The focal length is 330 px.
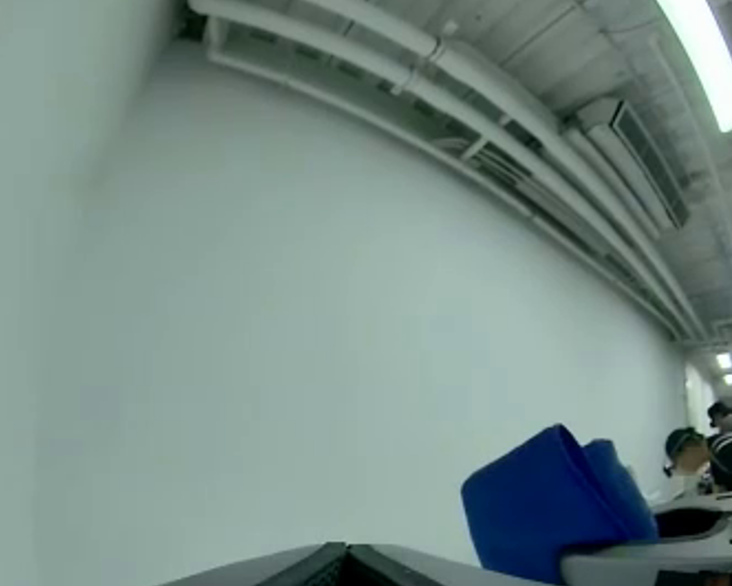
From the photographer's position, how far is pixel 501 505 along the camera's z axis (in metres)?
0.17

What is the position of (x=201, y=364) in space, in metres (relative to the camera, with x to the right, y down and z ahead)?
(-0.495, 0.199, 0.916)

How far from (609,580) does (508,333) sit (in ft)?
5.65

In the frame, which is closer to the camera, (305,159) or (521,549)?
(521,549)

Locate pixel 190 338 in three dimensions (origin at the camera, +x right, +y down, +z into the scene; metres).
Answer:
(-0.529, 0.118, 0.927)

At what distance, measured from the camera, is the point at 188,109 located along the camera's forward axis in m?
1.18

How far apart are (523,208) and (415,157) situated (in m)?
0.75

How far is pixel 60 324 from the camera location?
0.74 metres

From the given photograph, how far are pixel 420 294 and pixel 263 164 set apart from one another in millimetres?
818

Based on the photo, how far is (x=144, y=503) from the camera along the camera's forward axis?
686 mm

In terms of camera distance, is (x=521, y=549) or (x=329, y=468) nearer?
(x=521, y=549)

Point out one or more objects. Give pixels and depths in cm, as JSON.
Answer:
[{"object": "cloth", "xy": [554, 501], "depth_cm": 14.0}]

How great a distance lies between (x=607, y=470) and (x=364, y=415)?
1.05 meters

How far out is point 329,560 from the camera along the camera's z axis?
0.08 m

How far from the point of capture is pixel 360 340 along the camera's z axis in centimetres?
122.8

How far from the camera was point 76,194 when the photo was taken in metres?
0.83

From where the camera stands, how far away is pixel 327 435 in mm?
1042

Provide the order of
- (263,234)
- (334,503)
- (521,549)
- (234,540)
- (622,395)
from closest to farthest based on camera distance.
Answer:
(521,549), (234,540), (334,503), (263,234), (622,395)
